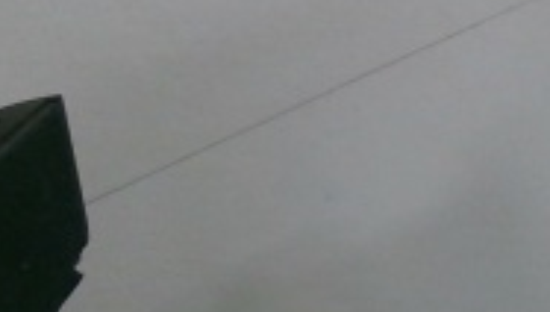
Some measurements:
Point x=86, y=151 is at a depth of 15.1cm.
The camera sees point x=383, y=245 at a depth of 14.2cm.
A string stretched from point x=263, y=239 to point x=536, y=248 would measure 6.4cm.
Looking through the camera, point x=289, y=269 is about 13.9cm away.
